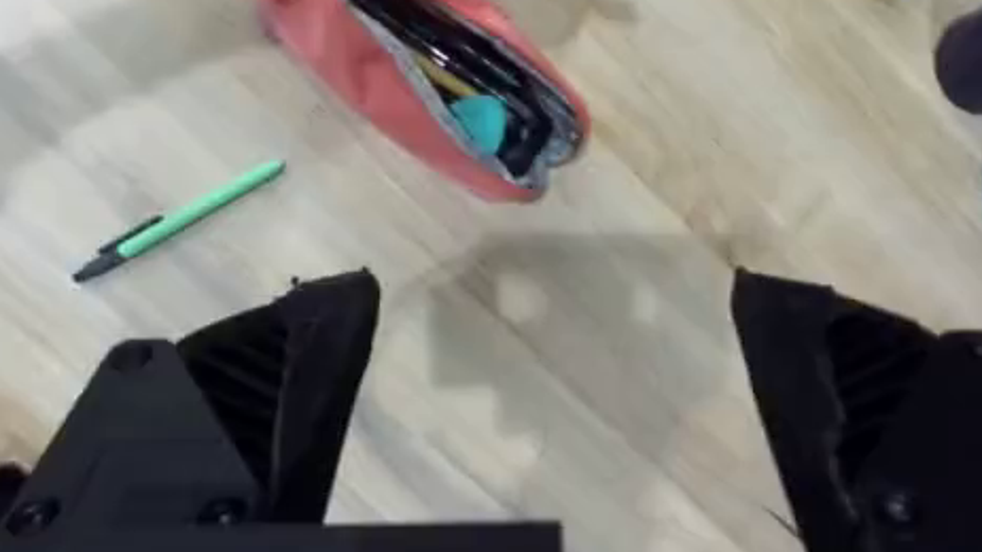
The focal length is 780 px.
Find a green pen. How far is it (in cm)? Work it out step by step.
Pixel: (155, 228)
Edge pixels: (72, 278), (277, 161)
Apparent size = sqrt((277 - 72)^2 + (278 - 161)^2) = 236 px
Actual size: about 14.6 cm
Distance from the camera = focal length * actual size / apparent size = 780 * 14.6 / 236 = 48.3 cm
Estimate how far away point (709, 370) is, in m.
0.539
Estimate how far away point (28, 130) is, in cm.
48.8
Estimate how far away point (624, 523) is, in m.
0.536
